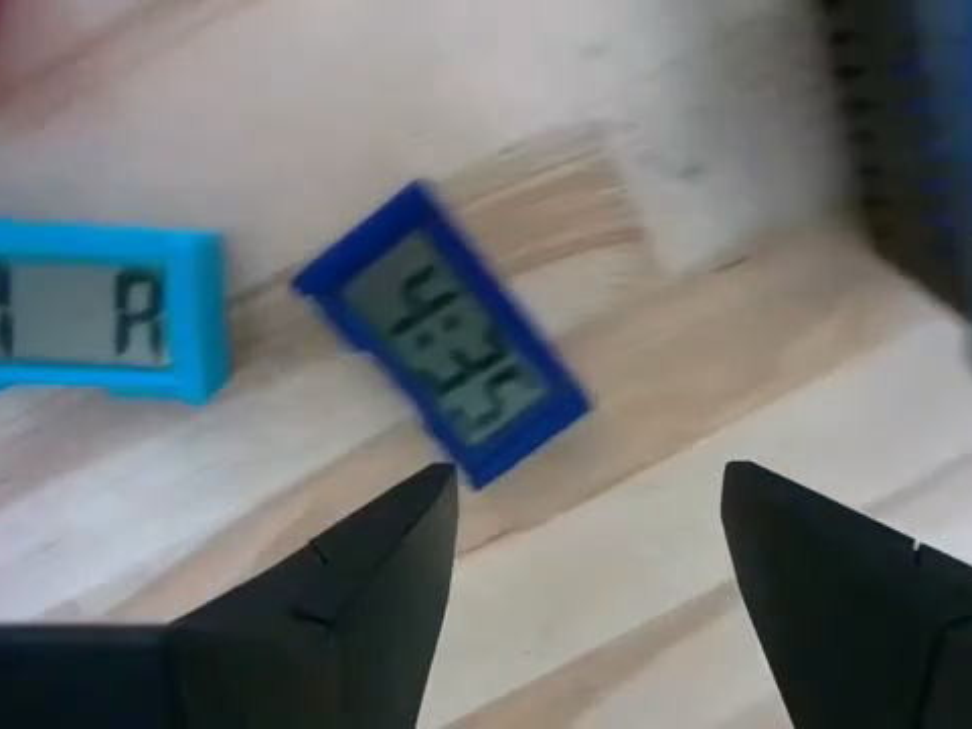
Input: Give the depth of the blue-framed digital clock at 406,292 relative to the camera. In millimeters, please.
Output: Close to 145 mm.
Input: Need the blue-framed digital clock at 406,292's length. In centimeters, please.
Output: That's around 6.4 cm.
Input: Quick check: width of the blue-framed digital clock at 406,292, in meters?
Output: Looks like 0.031 m.
